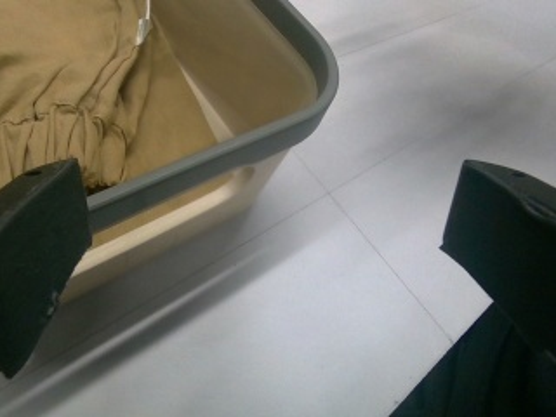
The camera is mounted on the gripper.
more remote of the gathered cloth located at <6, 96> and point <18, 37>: Point <18, 37>.
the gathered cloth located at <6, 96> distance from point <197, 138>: 10 cm.
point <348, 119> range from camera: 27 cm.
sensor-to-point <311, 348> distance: 19 cm.
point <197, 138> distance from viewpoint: 22 cm.
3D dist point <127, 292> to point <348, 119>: 19 cm.
